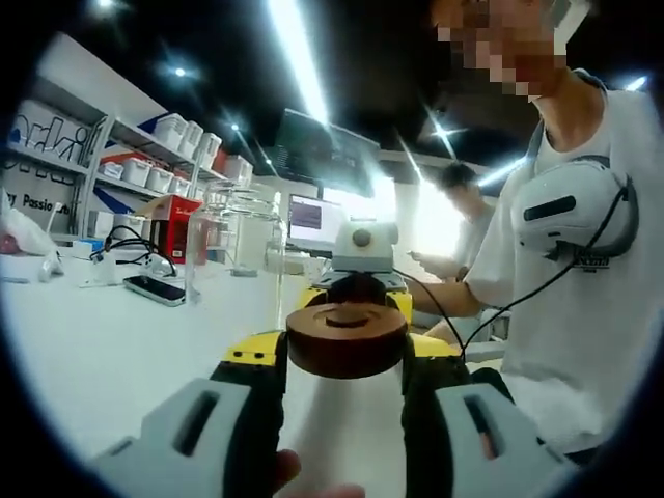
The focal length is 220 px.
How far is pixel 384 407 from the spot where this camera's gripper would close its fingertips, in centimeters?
9.6

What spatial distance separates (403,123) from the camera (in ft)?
10.111

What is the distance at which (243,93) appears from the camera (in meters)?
2.326

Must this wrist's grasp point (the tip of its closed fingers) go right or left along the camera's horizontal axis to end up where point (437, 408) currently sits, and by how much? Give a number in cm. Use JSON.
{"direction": "right", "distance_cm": 3.3}

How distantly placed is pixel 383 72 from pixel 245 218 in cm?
283.4

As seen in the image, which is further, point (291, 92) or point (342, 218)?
point (291, 92)

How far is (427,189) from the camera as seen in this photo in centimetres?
424.9

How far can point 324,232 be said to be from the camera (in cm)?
108.8

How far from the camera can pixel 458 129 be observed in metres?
2.726

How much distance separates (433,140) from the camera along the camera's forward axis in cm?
332.9

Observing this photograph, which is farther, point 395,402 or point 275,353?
point 395,402

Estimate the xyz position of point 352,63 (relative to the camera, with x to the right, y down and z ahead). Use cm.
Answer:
(15.5, -208.1, 192.1)

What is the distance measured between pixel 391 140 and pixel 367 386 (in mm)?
4119

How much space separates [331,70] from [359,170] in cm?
195.9

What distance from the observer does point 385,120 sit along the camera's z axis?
3.093 m

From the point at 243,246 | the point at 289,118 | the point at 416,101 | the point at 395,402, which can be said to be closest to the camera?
the point at 243,246

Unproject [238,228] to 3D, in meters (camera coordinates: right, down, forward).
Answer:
(-0.059, -0.009, 0.119)

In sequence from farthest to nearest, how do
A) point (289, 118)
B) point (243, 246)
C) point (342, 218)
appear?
1. point (342, 218)
2. point (289, 118)
3. point (243, 246)

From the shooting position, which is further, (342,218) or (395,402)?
(342,218)

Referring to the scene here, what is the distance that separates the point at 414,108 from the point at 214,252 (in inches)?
133.35

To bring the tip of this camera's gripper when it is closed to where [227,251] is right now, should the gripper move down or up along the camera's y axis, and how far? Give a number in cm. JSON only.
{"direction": "up", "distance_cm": 4.6}

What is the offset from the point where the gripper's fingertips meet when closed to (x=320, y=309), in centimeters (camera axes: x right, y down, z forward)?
(-1.0, -0.5, 2.1)

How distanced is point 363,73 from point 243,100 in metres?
1.724

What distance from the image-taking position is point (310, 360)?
100 millimetres

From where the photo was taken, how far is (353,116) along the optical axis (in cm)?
308.1

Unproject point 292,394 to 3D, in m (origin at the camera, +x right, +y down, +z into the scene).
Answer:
(-0.040, 0.131, 0.155)

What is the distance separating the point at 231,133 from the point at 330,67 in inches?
80.50
